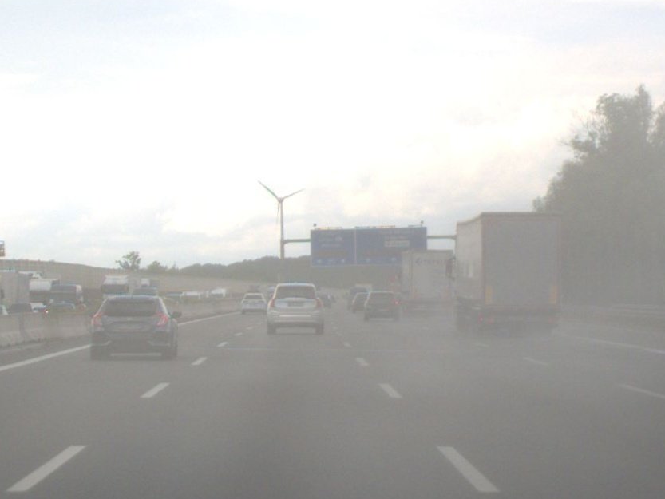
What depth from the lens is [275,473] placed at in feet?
72.2

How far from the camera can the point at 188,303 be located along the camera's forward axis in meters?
57.9

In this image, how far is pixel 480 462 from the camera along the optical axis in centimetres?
2382

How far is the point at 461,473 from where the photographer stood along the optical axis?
22.2m

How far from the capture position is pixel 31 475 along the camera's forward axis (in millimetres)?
21839

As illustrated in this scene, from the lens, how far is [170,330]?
5746 centimetres

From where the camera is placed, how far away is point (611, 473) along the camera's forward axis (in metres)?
22.3
